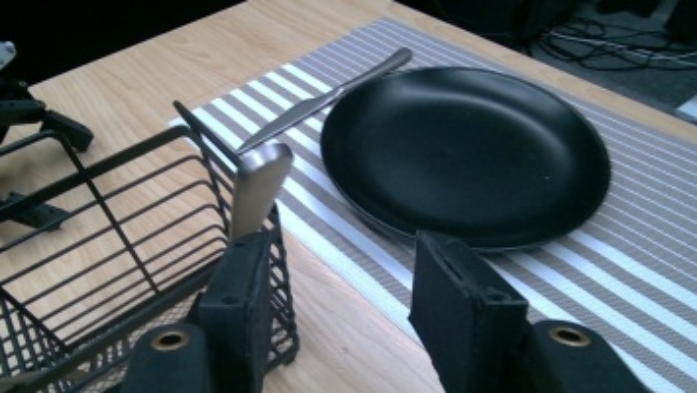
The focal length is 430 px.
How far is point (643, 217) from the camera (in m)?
0.304
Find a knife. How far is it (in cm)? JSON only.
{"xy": [309, 105], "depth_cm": 40.4}
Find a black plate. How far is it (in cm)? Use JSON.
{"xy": [466, 158], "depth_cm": 33.9}
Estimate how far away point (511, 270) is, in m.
0.282
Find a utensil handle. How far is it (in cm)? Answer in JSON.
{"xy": [401, 56], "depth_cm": 44.5}
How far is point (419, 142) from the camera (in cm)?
35.4
